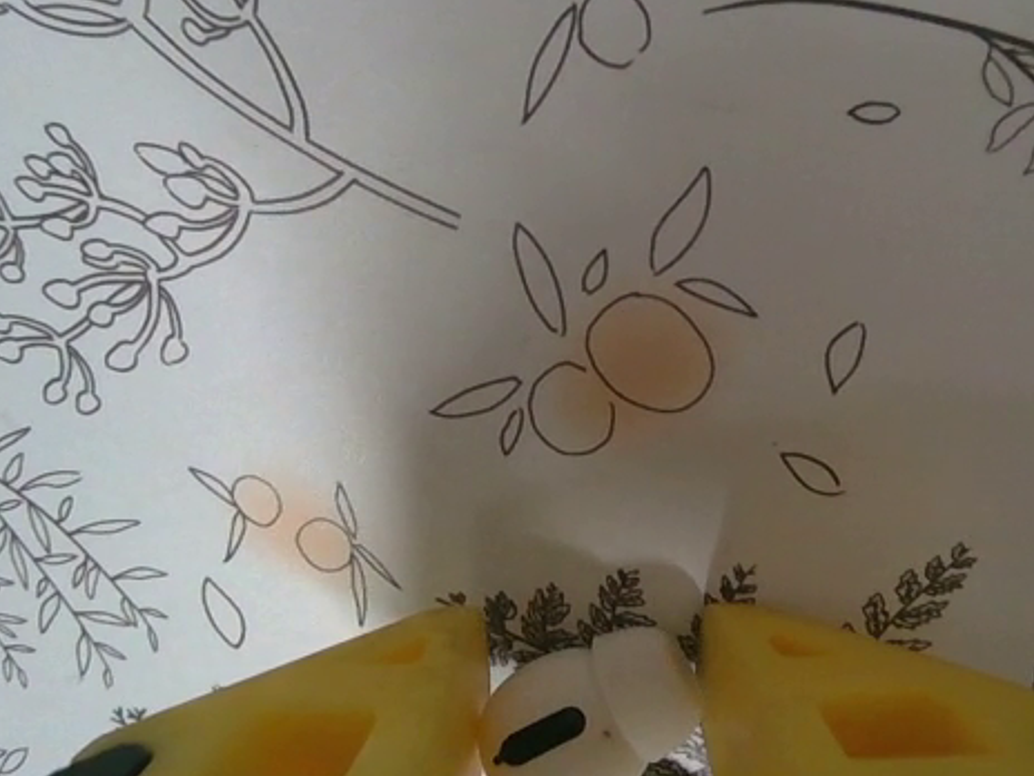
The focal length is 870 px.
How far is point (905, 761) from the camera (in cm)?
6.0
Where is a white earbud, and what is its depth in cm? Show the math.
Pixel: (571, 730)
Edges: (483, 755), (687, 736)
Size in the image = sqrt((687 - 483)^2 + (755 - 736)^2) = 205 px
Actual size ≈ 2.0 cm
Distance = focal length * actual size / size in the image = 870 * 2.0 / 205 = 8.5 cm
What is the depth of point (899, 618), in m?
0.087
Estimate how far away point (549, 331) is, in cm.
8.5
